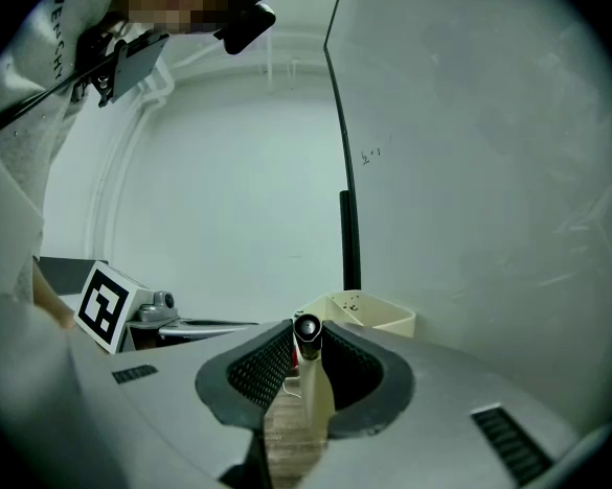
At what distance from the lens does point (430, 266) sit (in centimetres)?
11.6

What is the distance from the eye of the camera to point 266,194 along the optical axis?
4.587 feet

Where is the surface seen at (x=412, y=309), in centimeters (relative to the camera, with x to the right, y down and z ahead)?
(10.4, 6.4, 13.2)

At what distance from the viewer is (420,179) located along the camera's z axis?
0.398ft

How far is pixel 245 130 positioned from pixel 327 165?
39.52 inches

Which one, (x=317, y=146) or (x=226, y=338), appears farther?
(x=317, y=146)

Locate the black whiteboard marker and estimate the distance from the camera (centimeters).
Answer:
[307,330], 9.4 centimeters

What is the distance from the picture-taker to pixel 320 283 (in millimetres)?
1393

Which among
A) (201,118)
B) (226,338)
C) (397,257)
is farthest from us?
(201,118)

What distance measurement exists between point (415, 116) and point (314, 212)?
1343 mm

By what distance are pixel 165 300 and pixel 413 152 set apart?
12.29 inches

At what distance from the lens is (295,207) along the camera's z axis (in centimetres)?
142.3

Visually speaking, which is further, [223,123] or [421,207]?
[223,123]

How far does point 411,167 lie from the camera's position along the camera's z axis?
129 mm

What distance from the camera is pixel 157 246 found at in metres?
1.22

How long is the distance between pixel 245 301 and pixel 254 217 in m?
0.75

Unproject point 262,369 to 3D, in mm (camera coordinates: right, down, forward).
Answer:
(-22, 64, 67)

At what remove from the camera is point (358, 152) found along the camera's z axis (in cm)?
22.5
